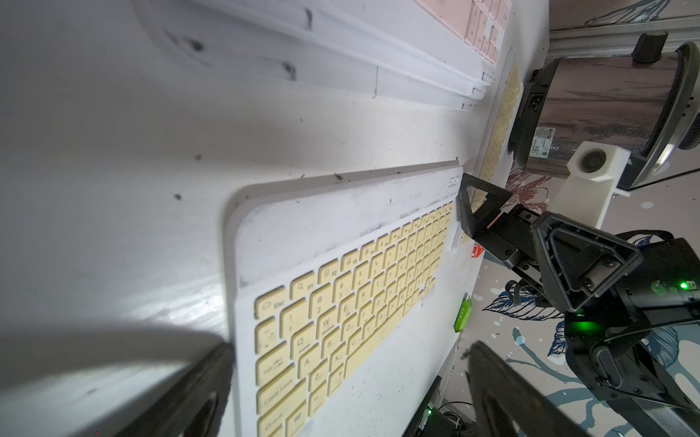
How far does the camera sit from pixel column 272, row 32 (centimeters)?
It's roughly 6.6 centimeters from the lens.
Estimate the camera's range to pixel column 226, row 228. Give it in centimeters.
That's 8.0 centimeters.
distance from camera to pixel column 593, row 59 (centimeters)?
About 37.7 centimeters.
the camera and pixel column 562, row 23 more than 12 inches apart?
yes
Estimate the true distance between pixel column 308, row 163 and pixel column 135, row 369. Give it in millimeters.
81 millimeters
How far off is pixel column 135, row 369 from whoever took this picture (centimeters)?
The camera is 7.1 centimeters from pixel column 135, row 369.
